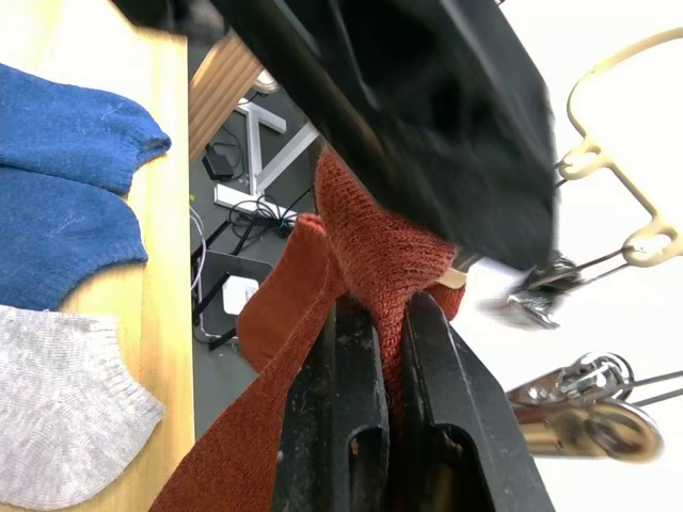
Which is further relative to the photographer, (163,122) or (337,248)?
(163,122)

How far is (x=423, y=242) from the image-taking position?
7.7cm

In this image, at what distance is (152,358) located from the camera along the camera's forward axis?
0.845 ft

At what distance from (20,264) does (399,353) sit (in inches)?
9.74

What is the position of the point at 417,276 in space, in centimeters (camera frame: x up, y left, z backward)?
(-0.4, -1.4, -7.7)

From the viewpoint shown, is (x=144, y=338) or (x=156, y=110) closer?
(x=144, y=338)

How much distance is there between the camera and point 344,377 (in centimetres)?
6.4

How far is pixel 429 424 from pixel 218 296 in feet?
3.217

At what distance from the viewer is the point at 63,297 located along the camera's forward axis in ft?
0.771

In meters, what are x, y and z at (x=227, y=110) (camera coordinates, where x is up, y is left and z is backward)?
(0.155, 0.125, -0.452)

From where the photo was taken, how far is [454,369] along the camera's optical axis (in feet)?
0.215

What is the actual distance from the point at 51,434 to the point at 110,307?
76mm

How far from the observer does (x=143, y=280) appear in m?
0.279

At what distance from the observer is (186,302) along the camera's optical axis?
0.961 ft

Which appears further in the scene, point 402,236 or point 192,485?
point 192,485

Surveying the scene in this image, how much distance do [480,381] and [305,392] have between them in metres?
0.027

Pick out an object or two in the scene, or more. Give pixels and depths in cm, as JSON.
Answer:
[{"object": "red sock", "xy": [362, 267], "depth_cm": 7.9}]

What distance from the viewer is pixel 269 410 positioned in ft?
0.317
